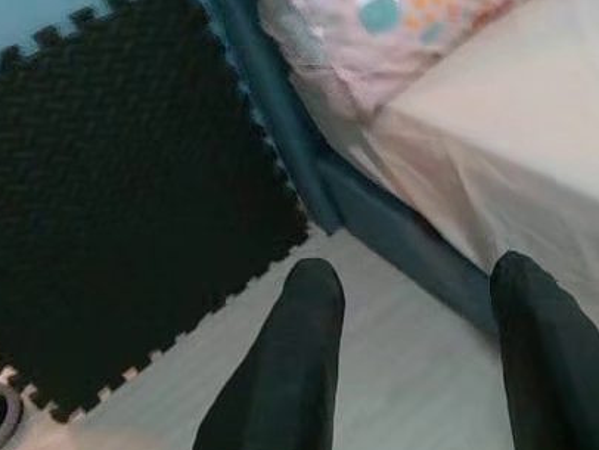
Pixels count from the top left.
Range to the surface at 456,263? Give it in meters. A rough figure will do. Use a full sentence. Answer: The distance from the camera to the surface at 456,263 is 0.77 m.
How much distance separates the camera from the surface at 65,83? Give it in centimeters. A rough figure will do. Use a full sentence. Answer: From the lens, the surface at 65,83 is about 82 cm away.
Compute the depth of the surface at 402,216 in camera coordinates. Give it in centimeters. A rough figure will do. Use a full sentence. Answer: From the viewpoint of this photo, the surface at 402,216 is 82 cm away.
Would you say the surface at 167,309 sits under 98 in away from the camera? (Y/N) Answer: Y.
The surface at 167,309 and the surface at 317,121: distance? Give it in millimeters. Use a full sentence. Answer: The surface at 167,309 and the surface at 317,121 are 410 mm apart.
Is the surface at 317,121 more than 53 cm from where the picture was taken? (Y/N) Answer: Y.
